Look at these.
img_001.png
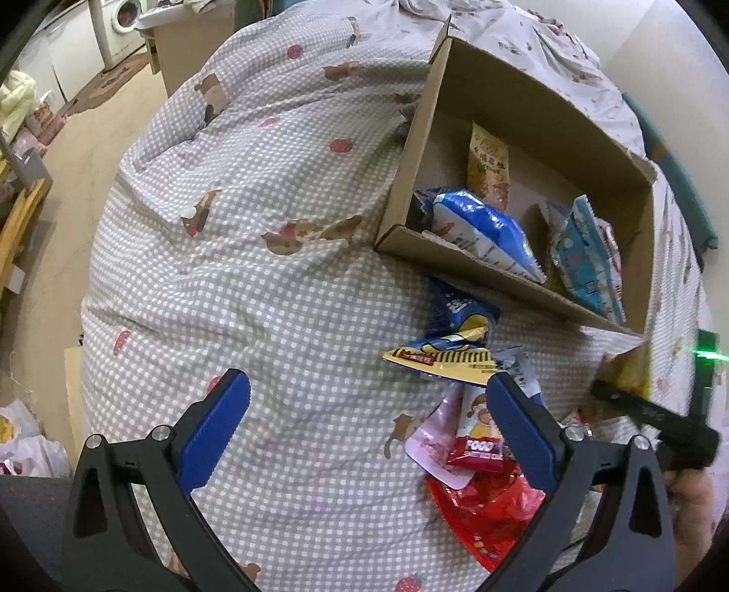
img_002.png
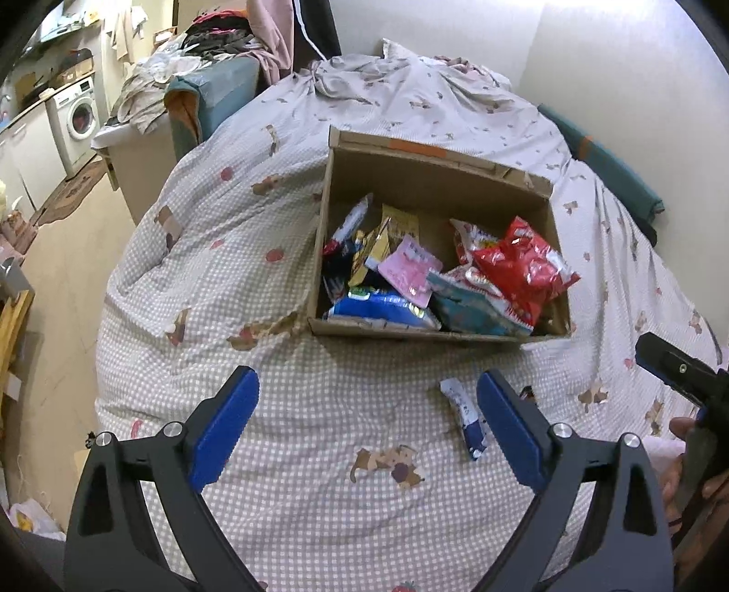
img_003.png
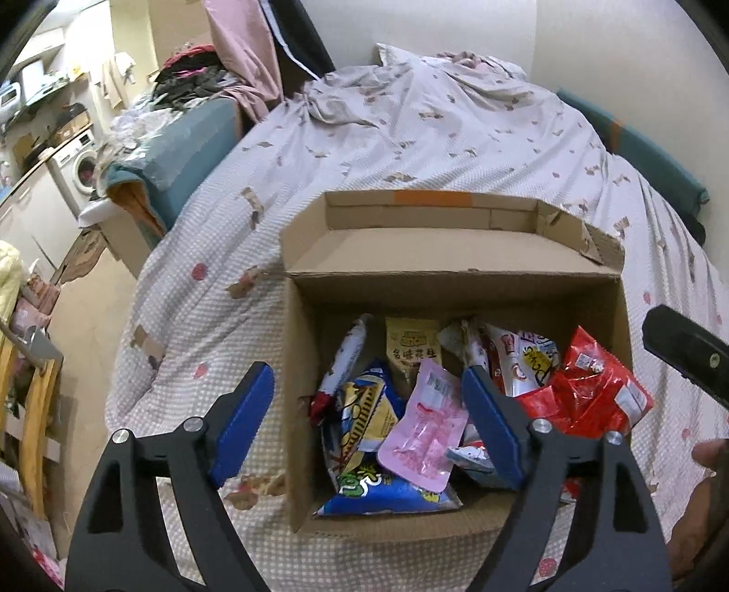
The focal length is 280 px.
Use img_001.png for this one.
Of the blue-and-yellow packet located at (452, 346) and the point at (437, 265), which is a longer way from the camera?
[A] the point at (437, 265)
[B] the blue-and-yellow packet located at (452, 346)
[A]
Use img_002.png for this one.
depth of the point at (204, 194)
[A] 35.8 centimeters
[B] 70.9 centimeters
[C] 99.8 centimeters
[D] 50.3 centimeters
[A]
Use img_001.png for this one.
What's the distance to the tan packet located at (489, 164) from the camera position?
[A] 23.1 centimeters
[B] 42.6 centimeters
[A]
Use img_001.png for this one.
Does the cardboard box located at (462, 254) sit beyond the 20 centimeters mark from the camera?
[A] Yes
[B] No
[B]
